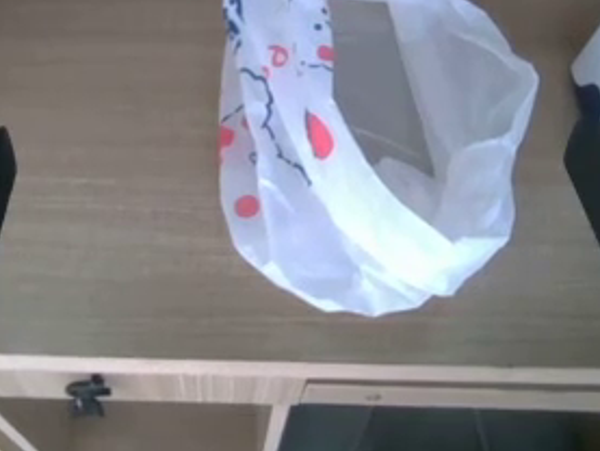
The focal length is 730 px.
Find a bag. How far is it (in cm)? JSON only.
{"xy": [377, 85], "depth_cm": 56.3}
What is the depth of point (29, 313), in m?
0.469
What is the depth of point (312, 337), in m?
0.462
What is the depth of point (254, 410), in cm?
103.5
